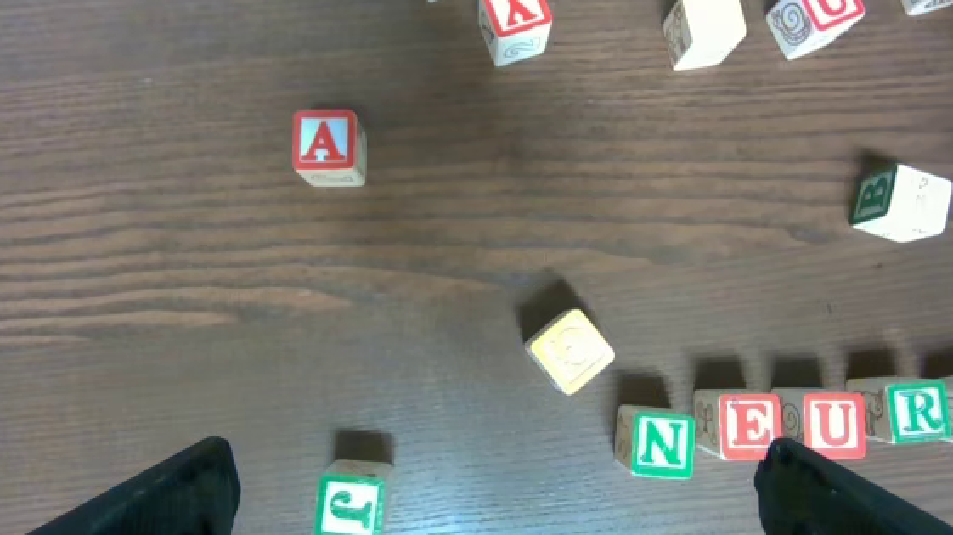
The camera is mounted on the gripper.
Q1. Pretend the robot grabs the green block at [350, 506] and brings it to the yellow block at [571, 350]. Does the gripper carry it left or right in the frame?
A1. right

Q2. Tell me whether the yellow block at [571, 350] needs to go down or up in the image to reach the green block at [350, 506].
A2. down

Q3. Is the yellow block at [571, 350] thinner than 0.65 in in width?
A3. no

